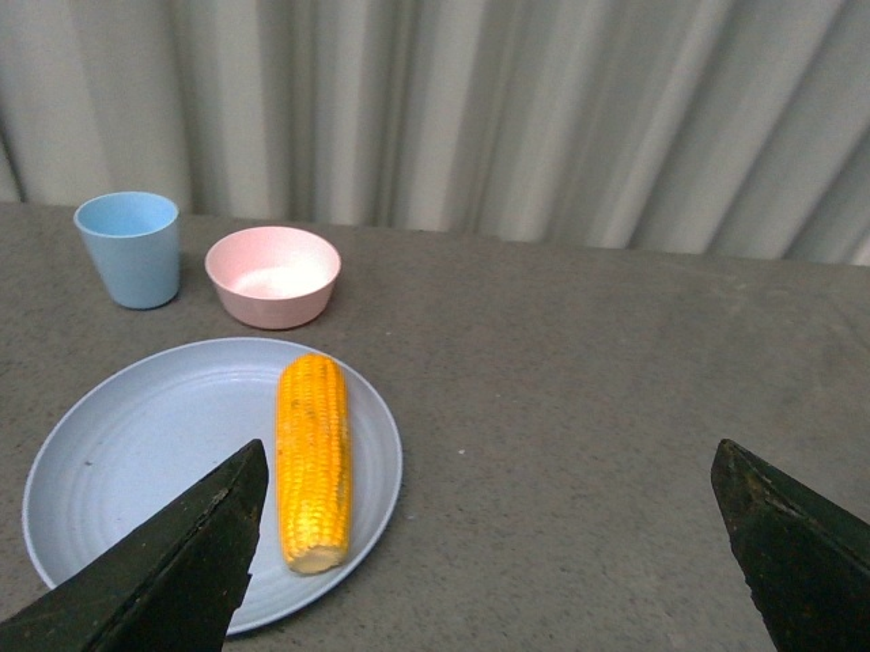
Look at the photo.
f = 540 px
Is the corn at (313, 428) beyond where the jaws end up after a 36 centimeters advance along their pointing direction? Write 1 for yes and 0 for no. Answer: 0
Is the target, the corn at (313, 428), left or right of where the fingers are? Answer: left
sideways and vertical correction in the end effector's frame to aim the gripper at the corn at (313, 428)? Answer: 8.6 centimeters to the left, then 15.6 centimeters down
